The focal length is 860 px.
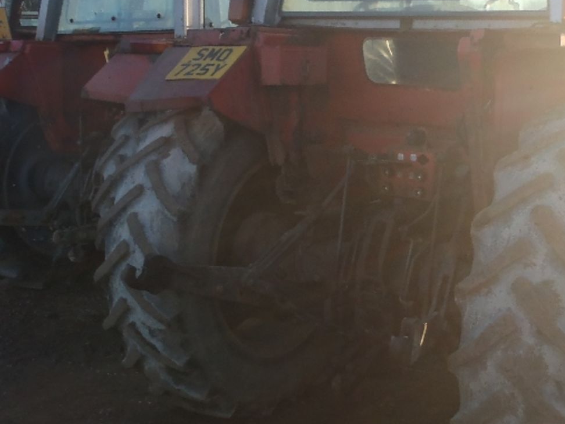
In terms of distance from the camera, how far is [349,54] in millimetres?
3348

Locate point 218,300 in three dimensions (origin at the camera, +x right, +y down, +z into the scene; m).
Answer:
(-0.23, 0.32, 3.22)

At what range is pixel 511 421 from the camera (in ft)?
7.68

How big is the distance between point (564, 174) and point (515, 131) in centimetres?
69

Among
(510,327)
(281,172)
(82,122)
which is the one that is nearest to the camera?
(510,327)

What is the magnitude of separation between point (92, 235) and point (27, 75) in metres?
1.20

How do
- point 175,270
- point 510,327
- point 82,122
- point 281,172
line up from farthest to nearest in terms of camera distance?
point 82,122 > point 281,172 > point 175,270 > point 510,327

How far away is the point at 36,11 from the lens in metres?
7.89

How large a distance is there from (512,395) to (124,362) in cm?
154

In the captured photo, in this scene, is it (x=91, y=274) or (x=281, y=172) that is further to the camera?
(x=91, y=274)

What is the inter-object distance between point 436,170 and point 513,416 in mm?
963

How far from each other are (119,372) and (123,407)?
0.47 meters

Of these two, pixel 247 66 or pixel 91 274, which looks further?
pixel 91 274

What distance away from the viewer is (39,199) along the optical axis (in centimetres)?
545

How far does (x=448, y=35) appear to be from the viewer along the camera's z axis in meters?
3.20

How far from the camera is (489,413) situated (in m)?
2.36

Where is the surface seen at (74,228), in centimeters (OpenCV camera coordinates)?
(-109, 8, 467)

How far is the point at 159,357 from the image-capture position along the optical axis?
316 centimetres

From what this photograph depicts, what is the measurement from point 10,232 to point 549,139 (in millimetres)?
4021

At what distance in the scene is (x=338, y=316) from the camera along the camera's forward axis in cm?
308

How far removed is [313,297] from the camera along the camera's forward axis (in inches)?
120

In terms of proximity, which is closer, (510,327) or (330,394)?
(510,327)

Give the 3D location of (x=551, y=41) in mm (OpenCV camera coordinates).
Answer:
(866, -549, 2717)
